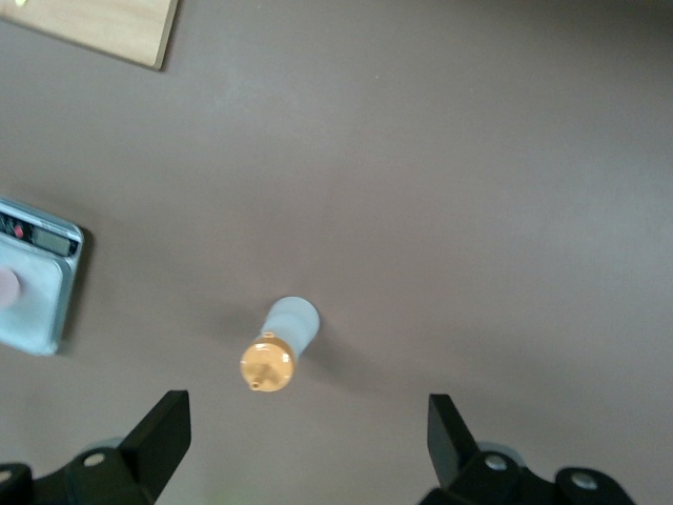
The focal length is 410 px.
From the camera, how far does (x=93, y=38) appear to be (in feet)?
1.74

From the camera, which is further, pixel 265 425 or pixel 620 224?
pixel 265 425

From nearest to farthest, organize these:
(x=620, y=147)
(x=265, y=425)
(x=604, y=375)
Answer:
(x=620, y=147), (x=604, y=375), (x=265, y=425)

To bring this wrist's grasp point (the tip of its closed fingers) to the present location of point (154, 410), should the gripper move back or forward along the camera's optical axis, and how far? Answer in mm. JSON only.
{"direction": "back", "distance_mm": 33}

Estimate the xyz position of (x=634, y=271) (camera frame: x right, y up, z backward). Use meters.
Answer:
(0.369, -0.022, -0.503)

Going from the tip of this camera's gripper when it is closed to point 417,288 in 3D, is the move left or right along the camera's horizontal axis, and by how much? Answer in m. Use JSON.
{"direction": "right", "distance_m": 0.115}

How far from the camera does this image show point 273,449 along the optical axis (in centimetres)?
59.7

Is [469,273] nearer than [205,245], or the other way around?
[469,273]

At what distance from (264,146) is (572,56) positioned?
0.39 m

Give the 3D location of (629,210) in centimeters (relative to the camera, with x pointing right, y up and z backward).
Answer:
(35.6, 5.3, -49.4)

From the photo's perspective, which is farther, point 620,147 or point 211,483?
point 211,483

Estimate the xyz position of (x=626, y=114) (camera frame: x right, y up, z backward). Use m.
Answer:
(0.342, 0.167, -0.480)

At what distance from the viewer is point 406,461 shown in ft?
1.89

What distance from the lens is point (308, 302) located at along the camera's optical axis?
1.828ft

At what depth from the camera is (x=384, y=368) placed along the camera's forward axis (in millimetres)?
559

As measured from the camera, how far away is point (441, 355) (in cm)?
54.7

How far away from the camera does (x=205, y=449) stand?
2.007ft

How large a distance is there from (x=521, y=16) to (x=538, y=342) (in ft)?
1.32

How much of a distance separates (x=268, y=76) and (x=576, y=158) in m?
0.40

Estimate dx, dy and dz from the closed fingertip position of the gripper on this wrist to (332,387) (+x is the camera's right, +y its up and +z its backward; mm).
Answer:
(2, -128, -409)

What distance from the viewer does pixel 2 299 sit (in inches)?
21.61

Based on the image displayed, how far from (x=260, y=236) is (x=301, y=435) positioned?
29.4 cm

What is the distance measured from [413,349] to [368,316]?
0.250ft

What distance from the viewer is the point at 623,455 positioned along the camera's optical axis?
1.760ft

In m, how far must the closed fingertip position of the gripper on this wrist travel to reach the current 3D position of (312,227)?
0.39

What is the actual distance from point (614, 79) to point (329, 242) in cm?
39.4

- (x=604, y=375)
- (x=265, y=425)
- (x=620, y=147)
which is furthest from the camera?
(x=265, y=425)
